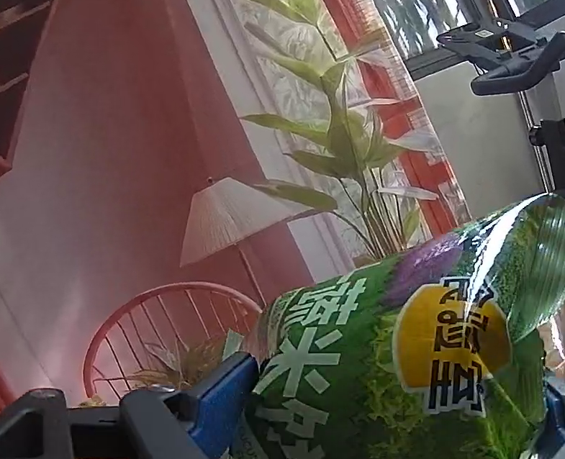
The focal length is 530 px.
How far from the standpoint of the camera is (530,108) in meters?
1.488

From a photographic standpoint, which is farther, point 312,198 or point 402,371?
point 312,198

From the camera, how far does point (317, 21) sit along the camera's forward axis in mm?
1072

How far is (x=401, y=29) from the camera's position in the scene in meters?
1.621

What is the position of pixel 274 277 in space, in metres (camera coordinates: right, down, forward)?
(-0.016, 0.092, 1.039)

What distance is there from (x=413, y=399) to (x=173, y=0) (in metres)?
1.067

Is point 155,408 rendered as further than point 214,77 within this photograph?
No

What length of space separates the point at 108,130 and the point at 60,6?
28.8 centimetres

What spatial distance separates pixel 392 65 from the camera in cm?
110.4

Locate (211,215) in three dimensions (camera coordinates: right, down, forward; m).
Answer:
(-0.135, -0.026, 1.016)

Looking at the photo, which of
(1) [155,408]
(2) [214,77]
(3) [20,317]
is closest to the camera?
(1) [155,408]

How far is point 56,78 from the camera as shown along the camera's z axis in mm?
955

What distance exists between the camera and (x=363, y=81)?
1.090 meters

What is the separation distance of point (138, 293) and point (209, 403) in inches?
36.06

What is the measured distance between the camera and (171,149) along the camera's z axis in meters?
1.002

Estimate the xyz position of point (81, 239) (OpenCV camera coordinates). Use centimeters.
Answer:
(-38.0, 1.8, 96.3)

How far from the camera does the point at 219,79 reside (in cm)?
102.6

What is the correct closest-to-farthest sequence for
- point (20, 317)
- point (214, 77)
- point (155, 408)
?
point (155, 408)
point (20, 317)
point (214, 77)

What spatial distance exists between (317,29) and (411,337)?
1065 millimetres

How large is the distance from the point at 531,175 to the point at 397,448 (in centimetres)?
161.2

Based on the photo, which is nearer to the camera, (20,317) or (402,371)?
(402,371)

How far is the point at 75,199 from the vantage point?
962mm

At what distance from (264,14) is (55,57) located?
43.4cm
